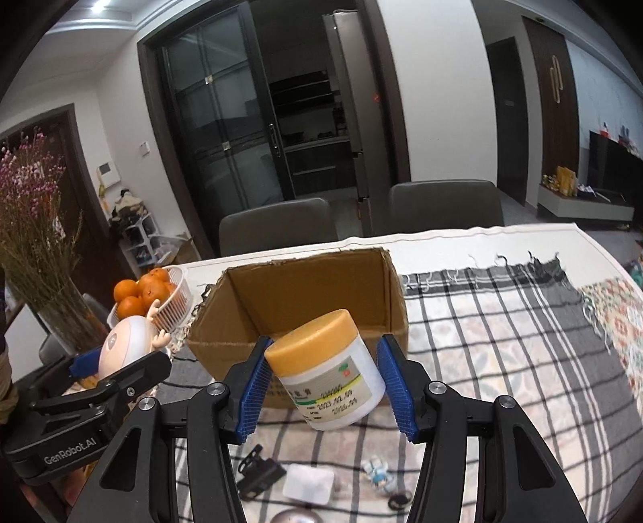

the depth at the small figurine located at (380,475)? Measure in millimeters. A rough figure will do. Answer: 196
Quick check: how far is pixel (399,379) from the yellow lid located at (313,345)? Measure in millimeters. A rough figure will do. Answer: 35
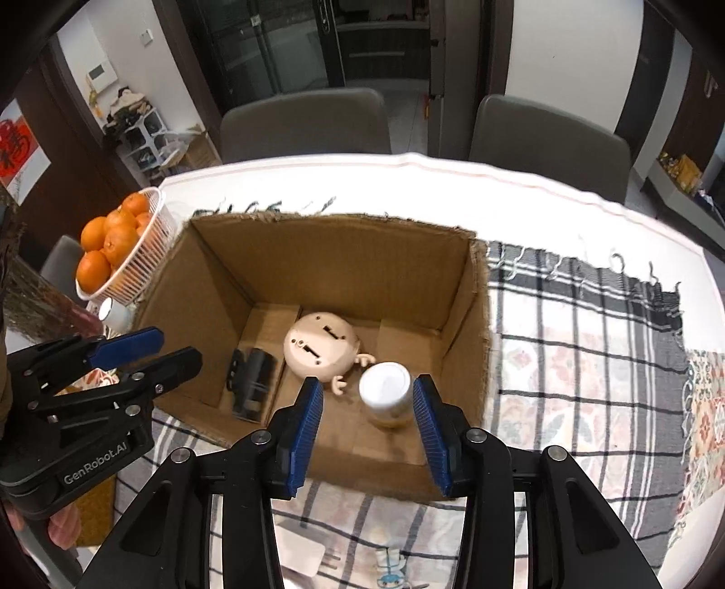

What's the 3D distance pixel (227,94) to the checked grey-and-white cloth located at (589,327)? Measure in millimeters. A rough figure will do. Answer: 1811
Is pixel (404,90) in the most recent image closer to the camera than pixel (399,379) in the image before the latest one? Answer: no
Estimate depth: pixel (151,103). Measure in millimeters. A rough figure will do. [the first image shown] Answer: 1034
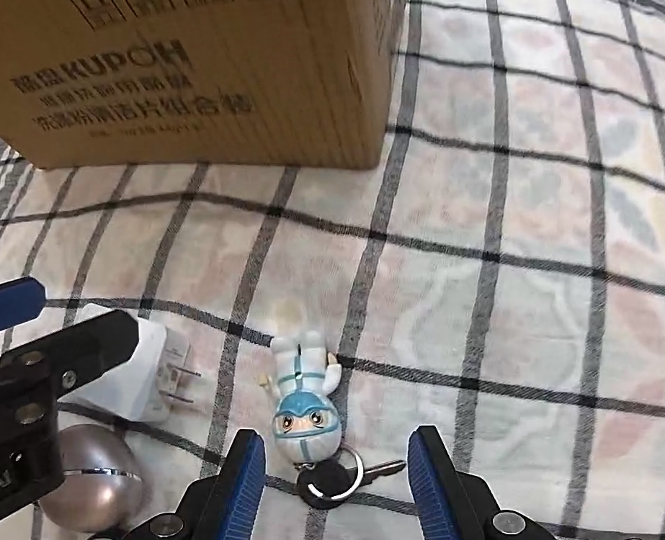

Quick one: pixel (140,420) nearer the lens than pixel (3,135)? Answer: yes
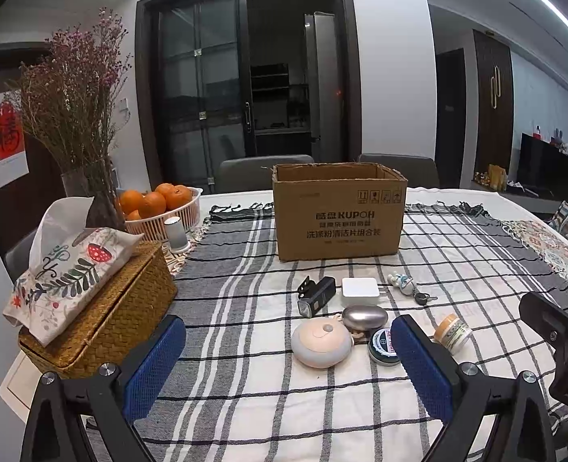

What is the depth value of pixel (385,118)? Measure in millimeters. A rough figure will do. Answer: 1458
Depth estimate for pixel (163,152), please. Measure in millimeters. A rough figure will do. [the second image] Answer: 1112
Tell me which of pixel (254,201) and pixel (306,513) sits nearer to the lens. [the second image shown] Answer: pixel (306,513)
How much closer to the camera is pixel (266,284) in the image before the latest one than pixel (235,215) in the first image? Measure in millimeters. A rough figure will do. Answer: 515
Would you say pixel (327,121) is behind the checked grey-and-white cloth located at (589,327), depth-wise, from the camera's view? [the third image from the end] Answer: yes
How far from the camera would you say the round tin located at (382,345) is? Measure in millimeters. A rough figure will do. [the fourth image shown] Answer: 250
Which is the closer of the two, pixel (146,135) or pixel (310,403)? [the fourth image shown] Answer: pixel (310,403)
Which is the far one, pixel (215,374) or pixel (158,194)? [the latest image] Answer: pixel (158,194)
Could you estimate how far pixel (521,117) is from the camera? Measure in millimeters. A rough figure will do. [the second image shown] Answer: 360
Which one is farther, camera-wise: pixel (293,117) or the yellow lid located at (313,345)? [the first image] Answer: pixel (293,117)
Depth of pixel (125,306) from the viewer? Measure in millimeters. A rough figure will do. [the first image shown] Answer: 396
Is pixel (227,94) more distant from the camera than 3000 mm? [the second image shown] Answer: no
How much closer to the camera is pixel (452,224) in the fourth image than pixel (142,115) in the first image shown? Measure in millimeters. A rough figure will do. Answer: 523
